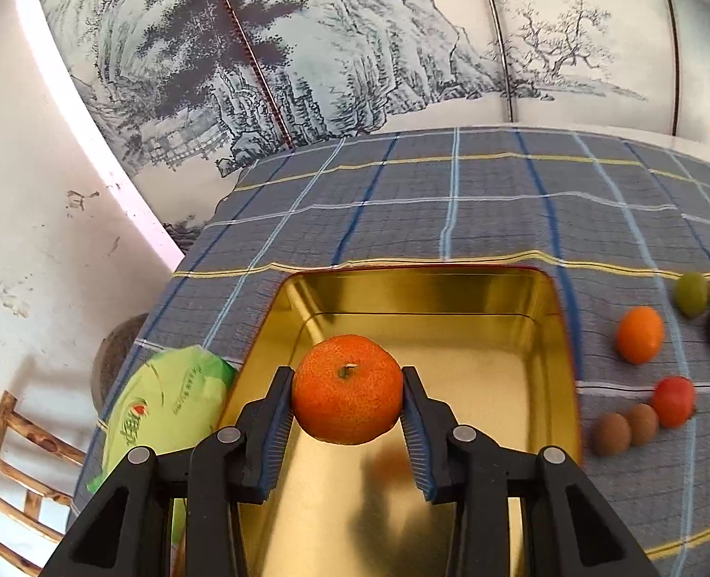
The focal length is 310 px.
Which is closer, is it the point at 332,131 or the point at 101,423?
the point at 101,423

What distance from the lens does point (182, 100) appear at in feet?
1.753

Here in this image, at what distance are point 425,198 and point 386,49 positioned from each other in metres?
0.391

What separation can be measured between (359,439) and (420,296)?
5.07 inches

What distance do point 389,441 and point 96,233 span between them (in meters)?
0.934

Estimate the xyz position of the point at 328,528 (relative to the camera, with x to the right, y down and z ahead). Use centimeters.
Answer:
(-1.4, 13.7, 13.8)

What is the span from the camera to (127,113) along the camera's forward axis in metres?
0.531

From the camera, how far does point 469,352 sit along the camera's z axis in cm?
19.4

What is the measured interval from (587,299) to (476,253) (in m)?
0.100

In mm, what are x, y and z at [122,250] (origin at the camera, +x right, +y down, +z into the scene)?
(-700, -118, 740)

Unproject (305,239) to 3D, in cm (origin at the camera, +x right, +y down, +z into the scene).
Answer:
(-5.4, -5.3, 33.4)

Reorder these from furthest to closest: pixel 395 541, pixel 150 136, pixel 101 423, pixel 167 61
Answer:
pixel 150 136
pixel 167 61
pixel 101 423
pixel 395 541

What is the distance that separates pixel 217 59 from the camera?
1.550ft

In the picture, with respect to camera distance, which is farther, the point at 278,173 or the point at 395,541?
the point at 278,173

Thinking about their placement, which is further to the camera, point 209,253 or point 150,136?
point 150,136

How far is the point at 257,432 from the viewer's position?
2.93 inches

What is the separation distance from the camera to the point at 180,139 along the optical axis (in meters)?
0.610

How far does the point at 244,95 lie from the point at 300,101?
127 millimetres

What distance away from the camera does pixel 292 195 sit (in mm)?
430

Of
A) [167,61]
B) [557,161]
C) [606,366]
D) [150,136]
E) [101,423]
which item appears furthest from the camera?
[150,136]

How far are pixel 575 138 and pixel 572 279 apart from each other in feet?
1.115

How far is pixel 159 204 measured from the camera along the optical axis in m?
0.756

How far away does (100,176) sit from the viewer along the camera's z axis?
647mm
